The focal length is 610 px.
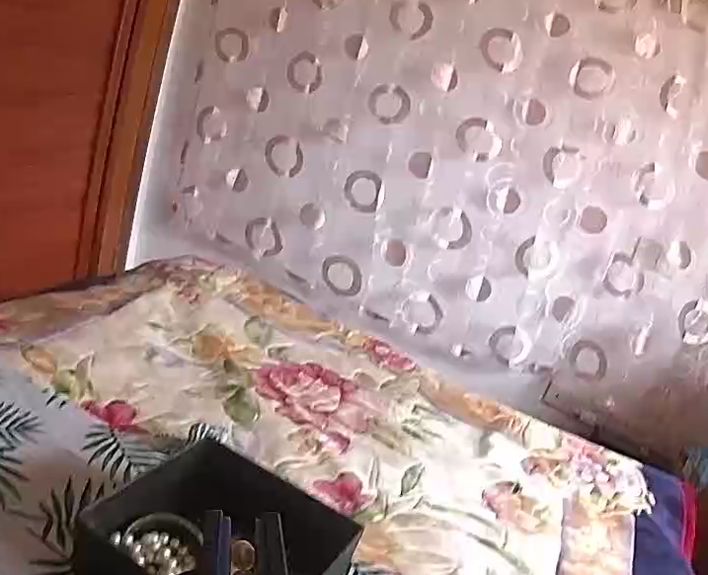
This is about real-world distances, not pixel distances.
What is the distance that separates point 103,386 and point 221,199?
145.3cm

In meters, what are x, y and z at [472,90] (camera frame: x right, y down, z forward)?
(0.415, -0.668, 1.964)

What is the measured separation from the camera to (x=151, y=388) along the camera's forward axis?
3.345ft

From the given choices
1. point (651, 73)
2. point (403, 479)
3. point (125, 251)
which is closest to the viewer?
point (403, 479)

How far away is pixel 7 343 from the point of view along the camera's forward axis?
0.906 metres

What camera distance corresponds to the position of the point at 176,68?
2240 mm

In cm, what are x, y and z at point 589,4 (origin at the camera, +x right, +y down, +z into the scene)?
(81.5, -95.9, 177.9)

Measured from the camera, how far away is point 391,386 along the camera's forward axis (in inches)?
53.56

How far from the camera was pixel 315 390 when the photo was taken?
123.6cm

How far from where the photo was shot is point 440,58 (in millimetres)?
1972

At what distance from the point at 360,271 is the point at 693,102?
135.1 cm

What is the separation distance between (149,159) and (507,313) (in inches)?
59.40

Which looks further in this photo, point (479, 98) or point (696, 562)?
point (479, 98)

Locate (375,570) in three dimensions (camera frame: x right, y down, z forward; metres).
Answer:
(0.021, 0.200, 0.402)

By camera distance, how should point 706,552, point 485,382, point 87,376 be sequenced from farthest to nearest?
1. point 485,382
2. point 706,552
3. point 87,376

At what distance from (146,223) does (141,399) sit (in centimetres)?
159.2

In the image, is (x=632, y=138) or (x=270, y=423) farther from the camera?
(x=632, y=138)

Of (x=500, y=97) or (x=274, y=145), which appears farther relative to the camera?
(x=274, y=145)

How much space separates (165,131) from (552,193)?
58.14 inches

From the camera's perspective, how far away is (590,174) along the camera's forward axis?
1903 mm

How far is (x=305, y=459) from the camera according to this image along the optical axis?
0.978m

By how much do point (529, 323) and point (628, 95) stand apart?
0.864 metres

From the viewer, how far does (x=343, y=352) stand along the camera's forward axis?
4.698 ft
